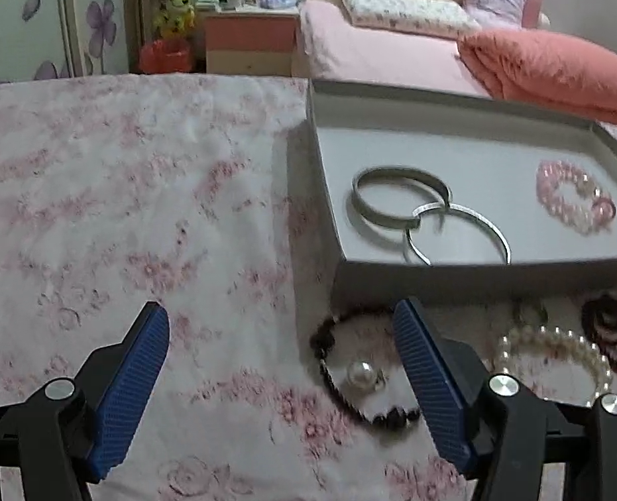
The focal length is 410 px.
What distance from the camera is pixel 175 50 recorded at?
1.76 m

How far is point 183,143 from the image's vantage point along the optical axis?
11.78 inches

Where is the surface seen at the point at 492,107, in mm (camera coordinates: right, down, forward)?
(180, -133, 350)

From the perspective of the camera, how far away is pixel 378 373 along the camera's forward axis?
0.594 ft

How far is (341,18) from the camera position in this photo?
1.69 m

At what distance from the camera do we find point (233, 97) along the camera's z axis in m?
0.36

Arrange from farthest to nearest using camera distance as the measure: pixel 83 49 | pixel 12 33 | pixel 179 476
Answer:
pixel 83 49 → pixel 12 33 → pixel 179 476

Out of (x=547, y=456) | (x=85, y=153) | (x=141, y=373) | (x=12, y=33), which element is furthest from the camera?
(x=12, y=33)

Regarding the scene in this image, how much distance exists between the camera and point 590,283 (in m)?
0.21

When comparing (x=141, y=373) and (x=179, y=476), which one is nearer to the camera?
(x=141, y=373)

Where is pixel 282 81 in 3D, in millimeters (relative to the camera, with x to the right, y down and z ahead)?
(-26, -174, 397)

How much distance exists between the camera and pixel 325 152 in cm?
30.5

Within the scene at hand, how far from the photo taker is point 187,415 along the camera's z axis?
0.512 ft

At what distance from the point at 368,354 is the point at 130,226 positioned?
0.15 metres

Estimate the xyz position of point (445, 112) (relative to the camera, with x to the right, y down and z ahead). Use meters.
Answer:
(0.128, -0.124, 0.348)

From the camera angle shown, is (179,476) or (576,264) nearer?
(179,476)

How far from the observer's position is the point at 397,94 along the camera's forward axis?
0.34 m

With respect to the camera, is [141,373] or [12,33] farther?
[12,33]

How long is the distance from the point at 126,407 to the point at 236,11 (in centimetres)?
198.5

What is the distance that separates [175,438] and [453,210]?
0.22 meters

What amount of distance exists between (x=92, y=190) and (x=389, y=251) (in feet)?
0.65

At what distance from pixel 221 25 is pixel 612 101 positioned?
1734 mm

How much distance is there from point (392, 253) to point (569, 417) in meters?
0.17
